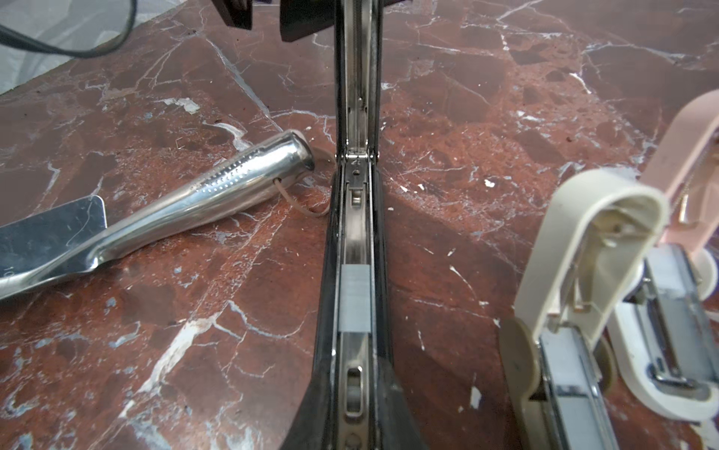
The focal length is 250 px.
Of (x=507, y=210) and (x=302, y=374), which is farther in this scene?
(x=507, y=210)

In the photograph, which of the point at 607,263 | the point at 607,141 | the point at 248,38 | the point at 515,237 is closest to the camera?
the point at 607,263

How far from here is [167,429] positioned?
111mm

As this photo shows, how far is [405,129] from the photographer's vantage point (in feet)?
0.634

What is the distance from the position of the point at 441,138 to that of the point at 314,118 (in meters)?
0.102

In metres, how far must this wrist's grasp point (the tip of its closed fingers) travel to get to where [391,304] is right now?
0.043

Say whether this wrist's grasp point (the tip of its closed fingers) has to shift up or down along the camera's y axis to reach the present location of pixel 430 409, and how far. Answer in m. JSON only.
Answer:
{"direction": "down", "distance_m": 0.021}

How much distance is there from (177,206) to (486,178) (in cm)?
18.8

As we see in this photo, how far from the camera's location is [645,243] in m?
0.073

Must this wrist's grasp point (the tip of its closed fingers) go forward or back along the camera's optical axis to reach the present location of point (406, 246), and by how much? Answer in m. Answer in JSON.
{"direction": "forward", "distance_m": 0.050}

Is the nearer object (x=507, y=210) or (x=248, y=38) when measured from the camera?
(x=507, y=210)

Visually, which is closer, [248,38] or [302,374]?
[302,374]

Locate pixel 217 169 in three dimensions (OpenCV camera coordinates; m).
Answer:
(-0.076, -0.030, 0.145)

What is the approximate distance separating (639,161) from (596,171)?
0.138 m

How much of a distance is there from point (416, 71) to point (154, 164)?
234 millimetres

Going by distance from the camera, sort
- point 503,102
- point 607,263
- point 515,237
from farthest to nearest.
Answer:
1. point 503,102
2. point 515,237
3. point 607,263

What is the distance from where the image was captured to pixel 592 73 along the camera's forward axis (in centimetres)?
20.6

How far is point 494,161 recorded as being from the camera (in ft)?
0.556

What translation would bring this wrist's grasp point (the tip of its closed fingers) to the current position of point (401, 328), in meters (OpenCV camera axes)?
(0.026, -0.004, 0.028)

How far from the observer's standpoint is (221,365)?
12.2cm

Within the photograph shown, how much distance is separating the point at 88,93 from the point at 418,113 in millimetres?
341

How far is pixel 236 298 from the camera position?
0.138 m

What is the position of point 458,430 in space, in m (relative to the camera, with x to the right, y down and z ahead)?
(0.044, 0.077, 0.102)

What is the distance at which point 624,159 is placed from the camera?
161mm

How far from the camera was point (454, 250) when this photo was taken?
140mm

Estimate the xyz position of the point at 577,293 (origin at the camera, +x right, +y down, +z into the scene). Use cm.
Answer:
(8.4, 2.3, 9.3)

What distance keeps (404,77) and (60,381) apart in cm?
29.5
